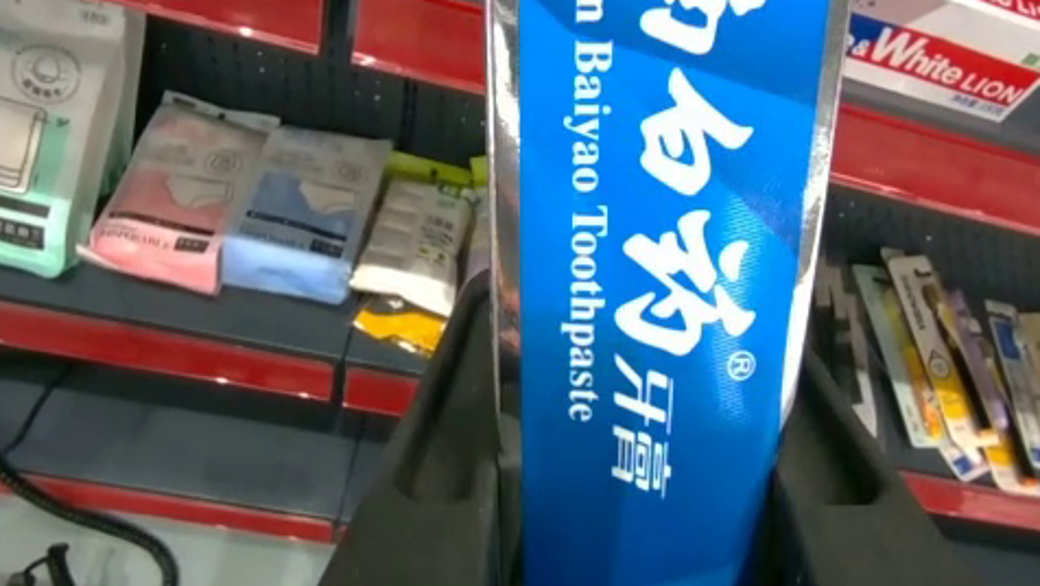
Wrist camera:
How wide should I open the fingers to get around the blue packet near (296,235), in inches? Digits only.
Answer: 4.4
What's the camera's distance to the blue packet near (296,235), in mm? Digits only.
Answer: 692
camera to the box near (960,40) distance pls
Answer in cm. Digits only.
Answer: 35.0
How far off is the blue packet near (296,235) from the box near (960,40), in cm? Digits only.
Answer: 56.5
